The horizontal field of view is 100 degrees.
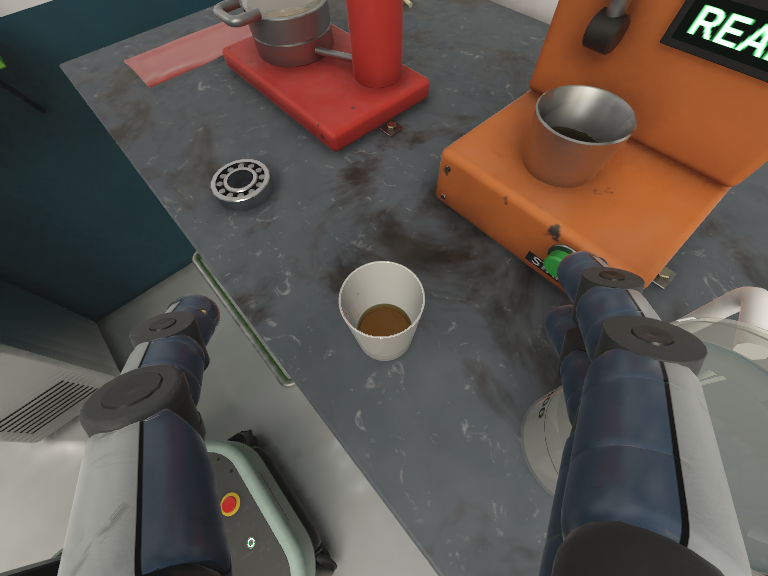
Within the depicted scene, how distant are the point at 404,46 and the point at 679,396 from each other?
66.2cm

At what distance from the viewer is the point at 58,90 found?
2.644 ft

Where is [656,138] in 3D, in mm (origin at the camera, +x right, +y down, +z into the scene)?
(256, -140, 301)

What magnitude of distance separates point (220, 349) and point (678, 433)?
1.374 meters

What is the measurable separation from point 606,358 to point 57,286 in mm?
1571

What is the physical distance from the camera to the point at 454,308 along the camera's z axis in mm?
318

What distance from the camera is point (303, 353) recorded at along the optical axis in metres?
0.302

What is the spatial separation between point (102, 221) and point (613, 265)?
55.19 inches

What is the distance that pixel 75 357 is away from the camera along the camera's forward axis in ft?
3.320

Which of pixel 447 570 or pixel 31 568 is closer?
pixel 447 570

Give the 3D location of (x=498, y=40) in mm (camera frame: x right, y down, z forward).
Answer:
(197, -426, 552)

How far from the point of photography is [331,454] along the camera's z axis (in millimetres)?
1046

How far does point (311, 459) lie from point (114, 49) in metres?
1.120

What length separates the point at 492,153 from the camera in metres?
0.320

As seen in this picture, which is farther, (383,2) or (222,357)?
(222,357)

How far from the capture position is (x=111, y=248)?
3.762 feet

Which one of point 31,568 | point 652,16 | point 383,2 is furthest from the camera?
point 31,568

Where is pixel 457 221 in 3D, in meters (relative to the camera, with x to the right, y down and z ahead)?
(0.085, -0.077, 0.370)

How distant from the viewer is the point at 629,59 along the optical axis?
0.922 feet

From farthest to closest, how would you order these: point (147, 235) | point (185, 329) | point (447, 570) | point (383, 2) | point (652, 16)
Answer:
point (147, 235) > point (383, 2) > point (652, 16) > point (447, 570) > point (185, 329)

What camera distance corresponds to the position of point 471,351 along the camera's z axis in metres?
0.297

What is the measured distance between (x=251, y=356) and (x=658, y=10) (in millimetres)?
1288
